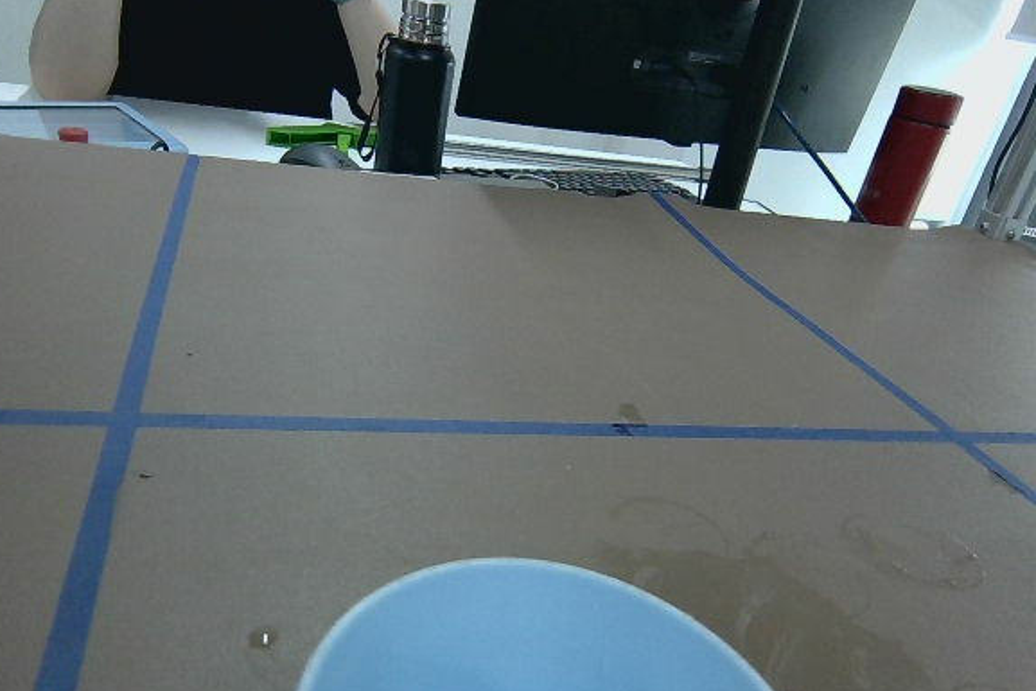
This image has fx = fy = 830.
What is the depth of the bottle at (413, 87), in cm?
83.0
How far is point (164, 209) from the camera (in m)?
0.538
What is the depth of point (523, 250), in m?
0.579
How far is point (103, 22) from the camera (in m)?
1.075
